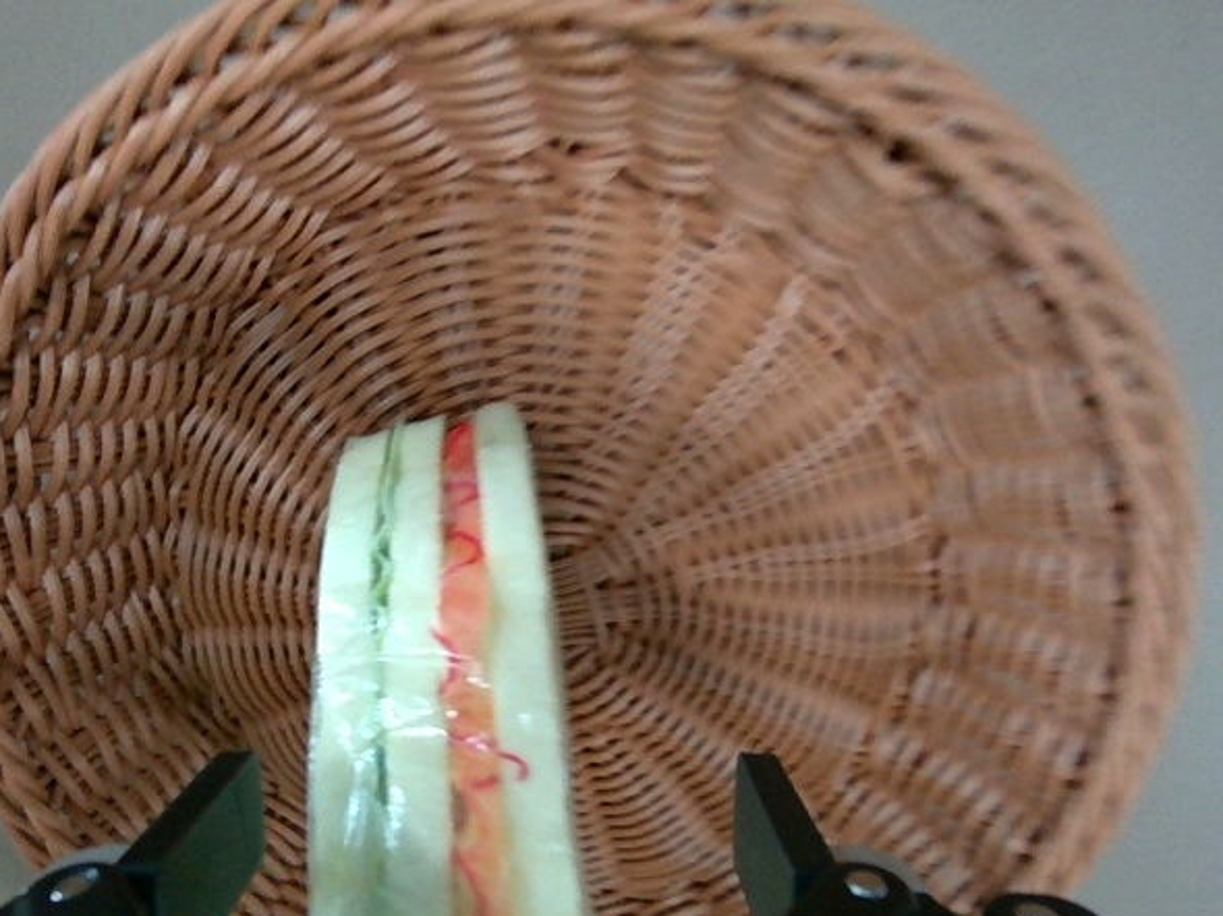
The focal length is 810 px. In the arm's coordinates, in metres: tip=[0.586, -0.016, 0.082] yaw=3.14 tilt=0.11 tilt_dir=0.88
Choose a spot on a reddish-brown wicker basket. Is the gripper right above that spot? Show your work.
Reddish-brown wicker basket: pixel (830, 415)
Going straight down, the gripper lands at: (505, 765)
Error right in the image ~ 0.078 m
Error up in the image ~ 0.062 m
Image right, in the arm's axes = (cos(yaw), sin(yaw)) = (cos(3.14), sin(3.14)) = (-1.000, 0.002)
Image up, in the arm's axes = (-sin(yaw), cos(yaw)) = (-0.002, -1.000)
Move = error right * image right + error up * image up = 0.078 * (-1.000, 0.002) + 0.062 * (-0.002, -1.000) = (-0.078, -0.062) m
Target = tip + move = (0.586, -0.016) + (-0.078, -0.062) = (0.508, -0.078) m
Length of the move = sqrt((-0.078)**2 + (-0.062)**2) = 0.100 m
Lined up (within 0.02 m)? 0.100 >= 0.02, so no
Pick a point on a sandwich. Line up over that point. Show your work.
Sandwich: pixel (442, 707)
Going straight down, the gripper lands at: (505, 765)
Error right in the image ~ -0.012 m
Error up in the image ~ 0.015 m
Image right, in the arm's axes = (cos(yaw), sin(yaw)) = (cos(3.14), sin(3.14)) = (-1.000, 0.002)
Image up, in the arm's axes = (-sin(yaw), cos(yaw)) = (-0.002, -1.000)
Move = error right * image right + error up * image up = -0.012 * (-1.000, 0.002) + 0.015 * (-0.002, -1.000) = (0.012, -0.015) m
Target = tip + move = (0.586, -0.016) + (0.012, -0.015) = (0.598, -0.031) m
Length of the move = sqrt(0.012**2 + (-0.015)**2) = 0.019 m
Lined up before moving (within 0.02 m)? 0.019 < 0.02, so yes
